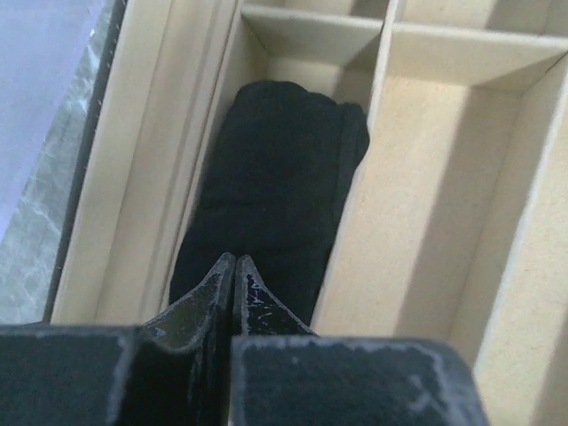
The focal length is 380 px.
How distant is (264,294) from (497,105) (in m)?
0.13

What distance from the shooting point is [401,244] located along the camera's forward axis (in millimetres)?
175

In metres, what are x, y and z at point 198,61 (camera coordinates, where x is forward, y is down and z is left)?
(0.154, -0.062, 0.035)

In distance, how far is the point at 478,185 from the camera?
0.17 meters

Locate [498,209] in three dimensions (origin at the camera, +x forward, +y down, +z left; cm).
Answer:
(15.5, -0.2, -8.3)

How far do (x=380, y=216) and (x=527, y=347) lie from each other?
0.08 metres

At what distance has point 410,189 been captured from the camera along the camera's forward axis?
17.5cm

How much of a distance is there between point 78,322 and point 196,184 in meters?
0.08

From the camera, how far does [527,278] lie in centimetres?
16.3

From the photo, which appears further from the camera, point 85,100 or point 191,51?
point 85,100

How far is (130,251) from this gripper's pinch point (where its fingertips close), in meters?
0.05

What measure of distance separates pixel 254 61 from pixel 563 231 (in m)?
0.15

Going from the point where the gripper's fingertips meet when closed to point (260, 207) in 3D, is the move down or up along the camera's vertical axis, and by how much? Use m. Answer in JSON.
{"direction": "up", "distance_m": 0.021}

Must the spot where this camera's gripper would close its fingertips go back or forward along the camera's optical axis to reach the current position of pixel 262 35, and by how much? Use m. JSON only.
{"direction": "forward", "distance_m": 0.019}

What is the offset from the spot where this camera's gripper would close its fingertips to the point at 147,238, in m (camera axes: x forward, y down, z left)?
(0.012, -0.008, 0.040)

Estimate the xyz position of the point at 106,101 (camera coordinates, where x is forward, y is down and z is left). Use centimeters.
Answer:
(14.4, -4.3, 7.0)

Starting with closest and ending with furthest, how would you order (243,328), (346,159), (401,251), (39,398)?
1. (39,398)
2. (243,328)
3. (346,159)
4. (401,251)

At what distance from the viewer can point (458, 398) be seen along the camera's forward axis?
3.2cm

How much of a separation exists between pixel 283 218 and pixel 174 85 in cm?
7.4

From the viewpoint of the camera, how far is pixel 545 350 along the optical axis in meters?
0.16

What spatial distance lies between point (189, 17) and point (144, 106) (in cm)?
4.1

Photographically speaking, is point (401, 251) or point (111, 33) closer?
point (111, 33)

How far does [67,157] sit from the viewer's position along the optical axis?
0.23 metres

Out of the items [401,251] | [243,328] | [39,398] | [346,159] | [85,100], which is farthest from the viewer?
[85,100]

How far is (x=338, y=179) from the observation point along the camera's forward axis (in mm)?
138

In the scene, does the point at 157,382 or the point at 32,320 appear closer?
the point at 157,382

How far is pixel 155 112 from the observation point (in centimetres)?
15.8
